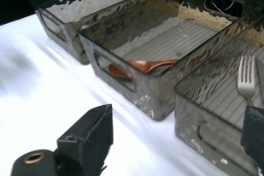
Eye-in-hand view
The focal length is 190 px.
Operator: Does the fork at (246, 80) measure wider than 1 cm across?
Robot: Yes.
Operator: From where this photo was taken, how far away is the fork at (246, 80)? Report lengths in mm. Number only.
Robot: 273
